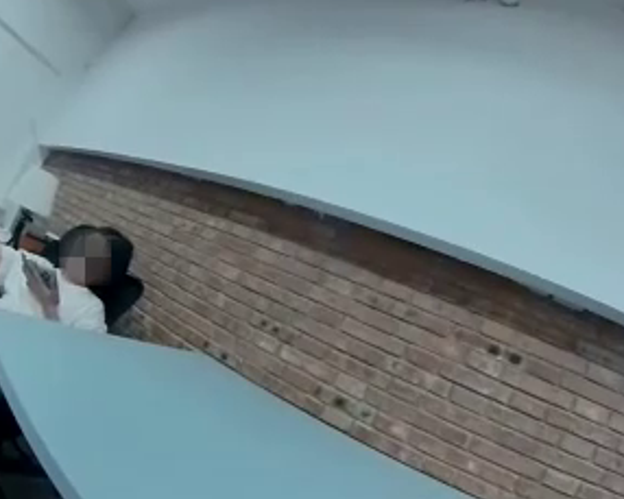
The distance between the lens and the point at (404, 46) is 56 inches.
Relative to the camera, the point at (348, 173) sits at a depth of 47 inches.
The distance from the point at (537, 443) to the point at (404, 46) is 66 inches.
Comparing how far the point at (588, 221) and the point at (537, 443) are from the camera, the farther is the point at (588, 221).
